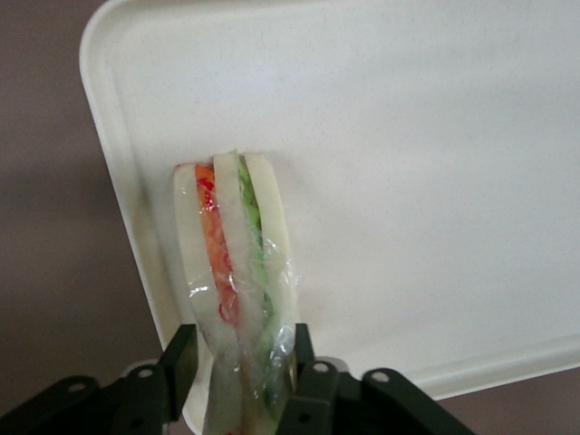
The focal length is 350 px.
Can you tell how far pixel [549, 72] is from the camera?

The estimated depth of pixel [549, 72] from the camera is 202 mm.

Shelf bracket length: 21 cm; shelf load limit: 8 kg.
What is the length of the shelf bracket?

21 cm

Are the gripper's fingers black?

Yes, the gripper's fingers are black.

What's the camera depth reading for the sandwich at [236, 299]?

From the lens, the sandwich at [236, 299] is about 144 mm away.

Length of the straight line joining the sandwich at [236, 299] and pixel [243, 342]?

The segment joining the sandwich at [236, 299] and pixel [243, 342] has a length of 17 mm.

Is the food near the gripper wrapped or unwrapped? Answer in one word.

Wrapped

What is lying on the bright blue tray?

The tray is white or off-white, not bright blue, and a sandwich is lying on it.

